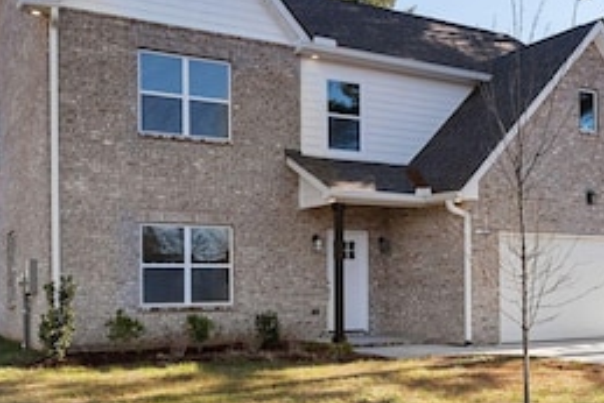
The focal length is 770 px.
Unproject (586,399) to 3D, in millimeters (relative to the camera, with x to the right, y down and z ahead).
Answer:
(3076, 2132, 8109)

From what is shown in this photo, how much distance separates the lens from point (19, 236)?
14.4 meters

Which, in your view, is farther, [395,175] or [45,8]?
[395,175]

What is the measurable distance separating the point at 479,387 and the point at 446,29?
11584 millimetres

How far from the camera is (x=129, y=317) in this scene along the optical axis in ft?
40.8

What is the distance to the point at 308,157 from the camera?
1415 cm

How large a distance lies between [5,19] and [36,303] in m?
6.10

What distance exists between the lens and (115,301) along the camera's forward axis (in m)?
12.5

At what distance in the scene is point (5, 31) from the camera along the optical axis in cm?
1575

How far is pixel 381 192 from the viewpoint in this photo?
1337 cm

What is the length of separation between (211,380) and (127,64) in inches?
220

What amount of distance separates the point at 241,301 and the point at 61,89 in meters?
4.59

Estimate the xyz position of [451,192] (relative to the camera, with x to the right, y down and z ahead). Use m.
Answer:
(2.64, -0.17, 13.30)

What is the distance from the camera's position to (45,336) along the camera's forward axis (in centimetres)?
1147

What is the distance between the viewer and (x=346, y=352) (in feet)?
40.1

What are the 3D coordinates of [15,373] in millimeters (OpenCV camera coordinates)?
(-3846, 2324, 10696)

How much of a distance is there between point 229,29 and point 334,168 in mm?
3098

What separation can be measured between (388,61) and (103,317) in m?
7.14

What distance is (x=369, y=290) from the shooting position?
14906 millimetres
